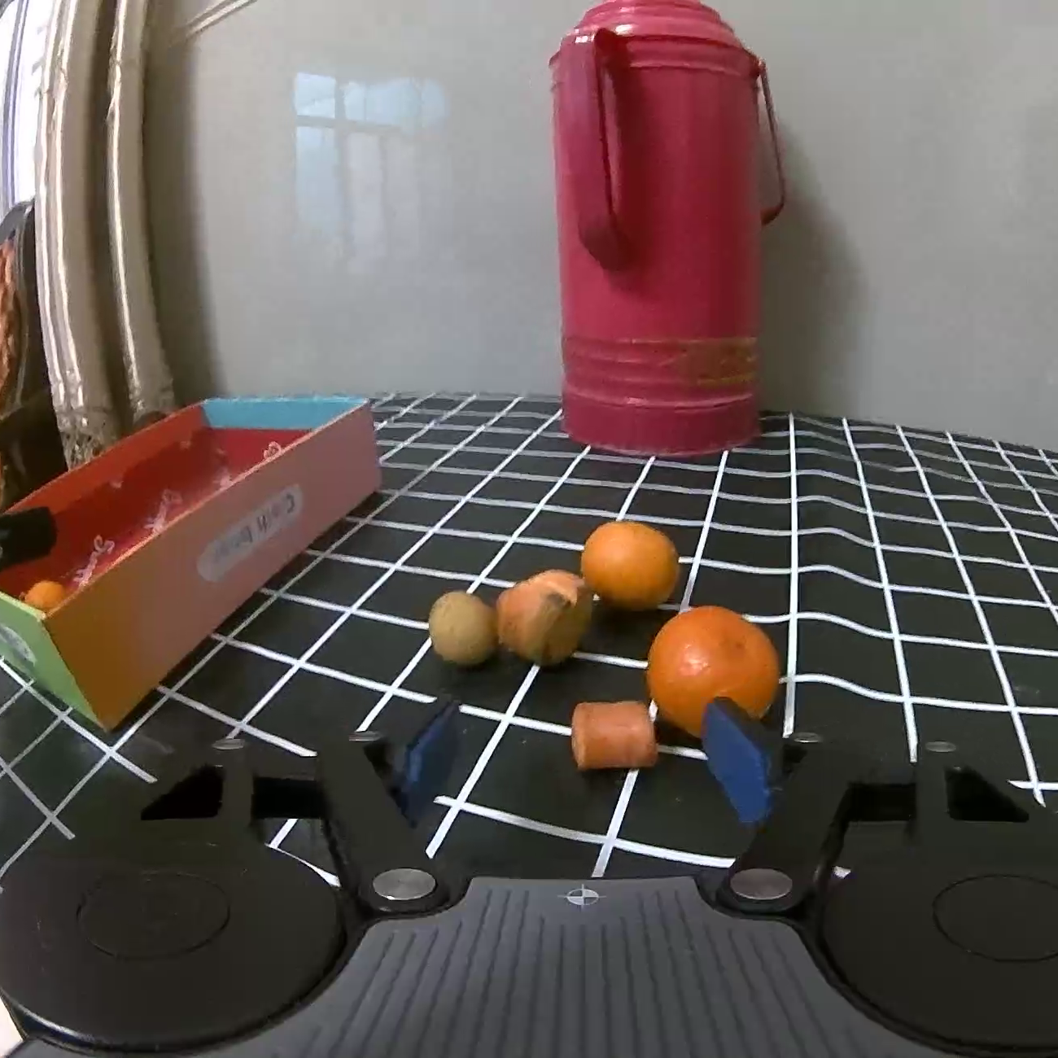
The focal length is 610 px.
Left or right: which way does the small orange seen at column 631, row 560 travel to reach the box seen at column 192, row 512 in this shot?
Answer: left
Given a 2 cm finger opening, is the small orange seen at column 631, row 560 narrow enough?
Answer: no
